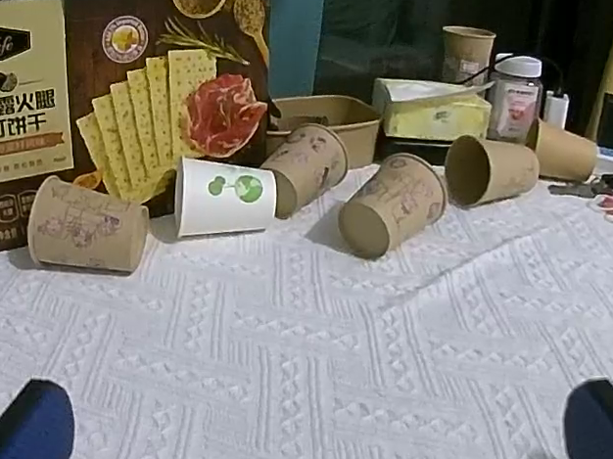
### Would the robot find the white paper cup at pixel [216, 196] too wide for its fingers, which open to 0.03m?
Yes.

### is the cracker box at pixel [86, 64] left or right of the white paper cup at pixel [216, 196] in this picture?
left

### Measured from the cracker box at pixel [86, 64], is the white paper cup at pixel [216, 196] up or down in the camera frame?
down

